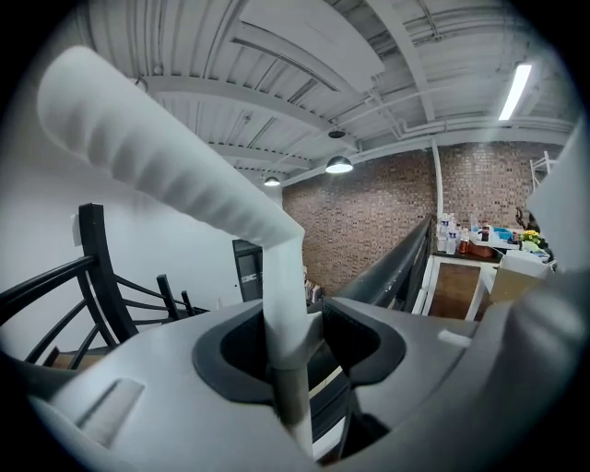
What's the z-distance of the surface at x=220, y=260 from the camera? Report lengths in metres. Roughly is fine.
approx. 4.89 m
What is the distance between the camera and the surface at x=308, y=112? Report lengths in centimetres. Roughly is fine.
approx. 211 cm
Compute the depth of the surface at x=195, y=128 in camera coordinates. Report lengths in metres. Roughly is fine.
approx. 2.10 m
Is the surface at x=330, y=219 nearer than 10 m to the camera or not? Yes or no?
yes
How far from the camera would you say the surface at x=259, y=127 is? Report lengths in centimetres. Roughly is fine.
approx. 255 cm
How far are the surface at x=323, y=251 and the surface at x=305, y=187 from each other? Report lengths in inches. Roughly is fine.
approx. 99 in
